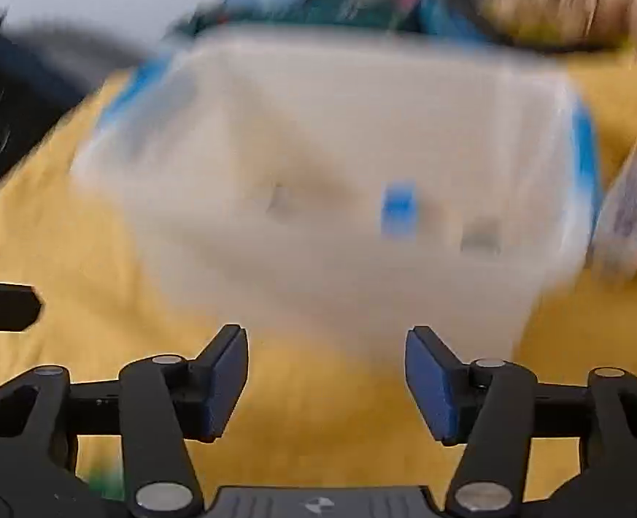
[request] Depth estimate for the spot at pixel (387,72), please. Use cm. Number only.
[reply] 35.0
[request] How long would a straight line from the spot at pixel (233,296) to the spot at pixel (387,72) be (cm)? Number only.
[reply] 17.9
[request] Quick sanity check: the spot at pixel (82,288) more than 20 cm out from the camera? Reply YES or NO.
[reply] YES
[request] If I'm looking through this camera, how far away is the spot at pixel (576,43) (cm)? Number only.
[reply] 46.1
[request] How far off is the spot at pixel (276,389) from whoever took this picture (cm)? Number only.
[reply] 32.1
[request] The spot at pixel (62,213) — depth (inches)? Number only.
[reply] 17.4
